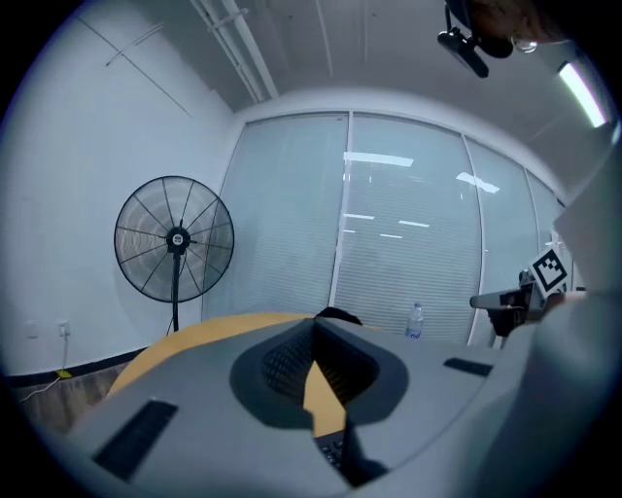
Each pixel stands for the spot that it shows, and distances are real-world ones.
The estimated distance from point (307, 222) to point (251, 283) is 58.3 centimeters.
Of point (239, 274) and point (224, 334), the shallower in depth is point (224, 334).
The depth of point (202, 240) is 82.2 centimeters.
